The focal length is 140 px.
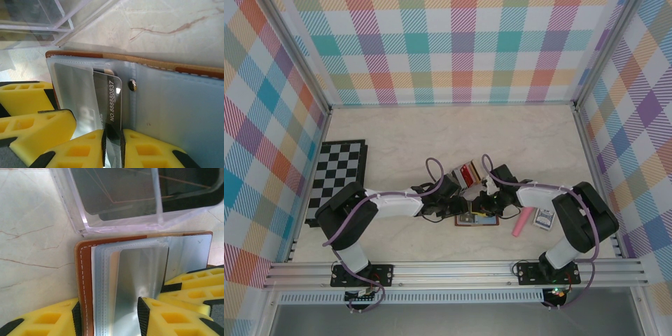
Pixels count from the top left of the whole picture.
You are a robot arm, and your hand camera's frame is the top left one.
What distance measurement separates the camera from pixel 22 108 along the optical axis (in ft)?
0.410

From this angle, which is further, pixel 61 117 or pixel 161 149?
pixel 61 117

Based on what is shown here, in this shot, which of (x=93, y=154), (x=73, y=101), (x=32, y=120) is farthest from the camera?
(x=73, y=101)

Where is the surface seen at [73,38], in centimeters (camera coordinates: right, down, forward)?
(-2.6, -3.2, 9.7)

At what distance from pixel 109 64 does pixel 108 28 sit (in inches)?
0.76

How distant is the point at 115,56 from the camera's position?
0.249 feet

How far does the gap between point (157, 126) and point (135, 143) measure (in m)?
0.015

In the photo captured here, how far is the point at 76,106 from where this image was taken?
0.105 m

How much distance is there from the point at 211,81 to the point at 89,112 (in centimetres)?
7.4

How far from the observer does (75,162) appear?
57 millimetres

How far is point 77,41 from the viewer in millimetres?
95

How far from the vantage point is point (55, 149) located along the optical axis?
0.065 metres

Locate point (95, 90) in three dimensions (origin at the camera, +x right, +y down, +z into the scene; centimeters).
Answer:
(-0.9, 0.4, 8.5)

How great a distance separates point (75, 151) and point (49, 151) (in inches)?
0.49

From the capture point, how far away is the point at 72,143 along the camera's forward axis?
70 mm

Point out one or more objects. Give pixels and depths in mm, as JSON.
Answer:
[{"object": "snap", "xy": [132, 85], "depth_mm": 71}, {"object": "dark credit card", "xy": [112, 98], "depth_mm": 78}]

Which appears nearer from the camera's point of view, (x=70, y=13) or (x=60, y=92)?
(x=70, y=13)

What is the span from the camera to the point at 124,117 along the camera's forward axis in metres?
0.080
